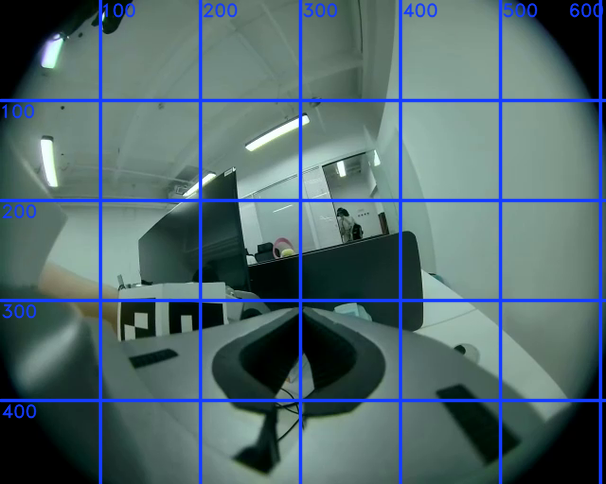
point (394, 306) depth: 0.3 metres
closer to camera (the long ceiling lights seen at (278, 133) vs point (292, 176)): The long ceiling lights seen at (278, 133)
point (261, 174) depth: 3.0 metres
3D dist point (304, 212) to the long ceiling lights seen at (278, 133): 1.5 metres
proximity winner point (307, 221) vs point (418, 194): Point (418, 194)
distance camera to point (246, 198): 3.2 metres
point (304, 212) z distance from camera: 2.7 metres
